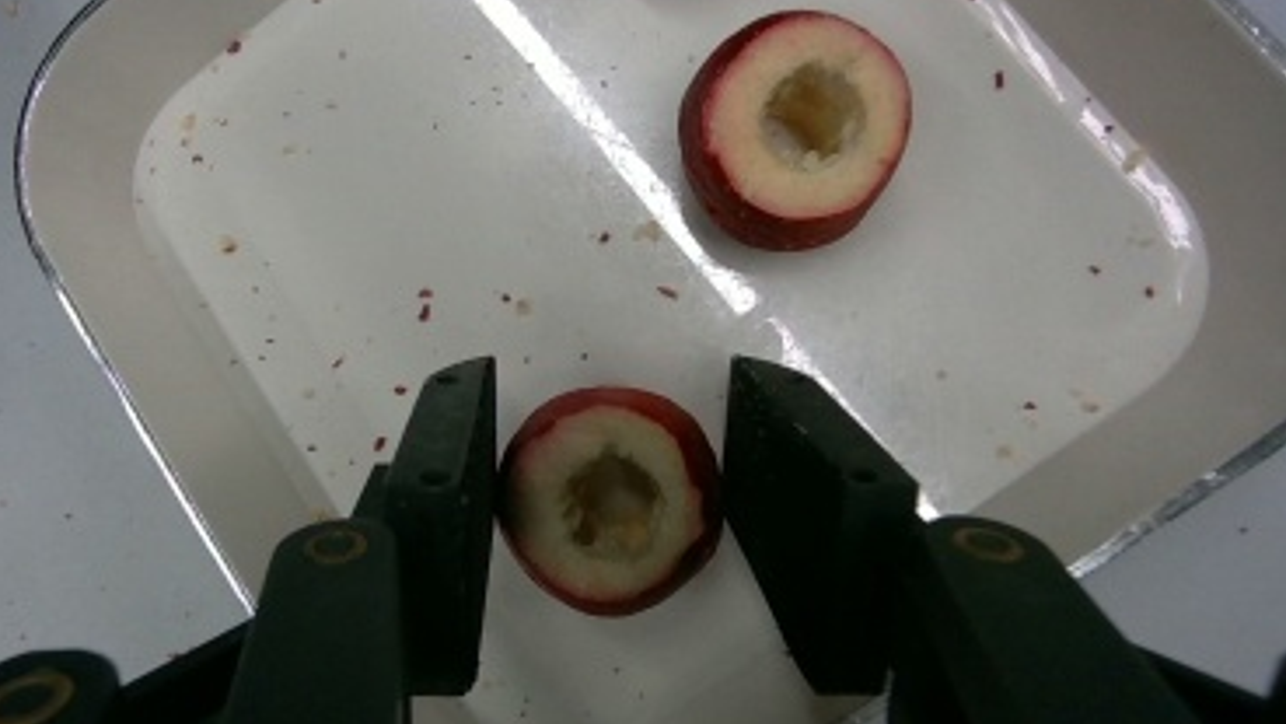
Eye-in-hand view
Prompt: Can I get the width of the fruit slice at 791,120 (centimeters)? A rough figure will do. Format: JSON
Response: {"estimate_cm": 3}

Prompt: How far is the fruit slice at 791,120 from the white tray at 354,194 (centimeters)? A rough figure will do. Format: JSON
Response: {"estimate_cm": 7}

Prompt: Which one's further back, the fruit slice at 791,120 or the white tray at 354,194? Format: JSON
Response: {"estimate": "white tray"}

